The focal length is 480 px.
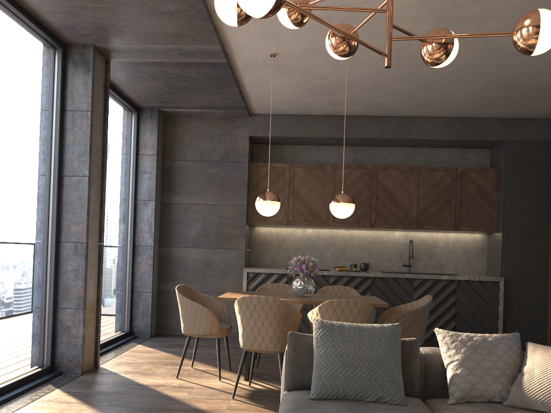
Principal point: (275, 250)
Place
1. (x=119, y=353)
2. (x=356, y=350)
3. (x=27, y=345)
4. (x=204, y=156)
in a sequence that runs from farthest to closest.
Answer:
(x=204, y=156) > (x=119, y=353) > (x=27, y=345) > (x=356, y=350)

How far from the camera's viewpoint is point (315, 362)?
268cm

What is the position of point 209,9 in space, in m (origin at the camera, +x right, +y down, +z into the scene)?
(-0.52, -1.88, 3.71)

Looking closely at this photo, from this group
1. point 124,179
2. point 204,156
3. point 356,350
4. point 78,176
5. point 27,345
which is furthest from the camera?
point 204,156

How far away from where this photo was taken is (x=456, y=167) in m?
6.43

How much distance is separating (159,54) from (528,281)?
5244 mm

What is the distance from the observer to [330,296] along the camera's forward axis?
15.2 ft

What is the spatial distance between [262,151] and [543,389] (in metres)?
5.23

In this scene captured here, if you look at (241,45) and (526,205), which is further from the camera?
(526,205)

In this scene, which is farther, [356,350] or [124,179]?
[124,179]

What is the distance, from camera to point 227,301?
6476mm

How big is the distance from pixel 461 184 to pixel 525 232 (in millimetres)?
1027

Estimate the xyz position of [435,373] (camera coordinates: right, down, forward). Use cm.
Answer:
(97, 75, 287)

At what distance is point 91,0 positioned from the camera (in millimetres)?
3544

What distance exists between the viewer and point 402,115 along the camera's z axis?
633cm

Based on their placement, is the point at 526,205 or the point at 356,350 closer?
the point at 356,350

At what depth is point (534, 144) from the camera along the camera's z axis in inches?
245

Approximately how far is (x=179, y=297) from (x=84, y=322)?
89 cm

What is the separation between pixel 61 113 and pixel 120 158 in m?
1.50

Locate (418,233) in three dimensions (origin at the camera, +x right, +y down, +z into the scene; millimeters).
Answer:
(2053, -242, 6802)

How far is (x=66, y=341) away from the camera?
4.30m

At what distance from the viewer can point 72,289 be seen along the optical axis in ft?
14.1

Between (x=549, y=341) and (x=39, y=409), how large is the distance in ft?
19.5
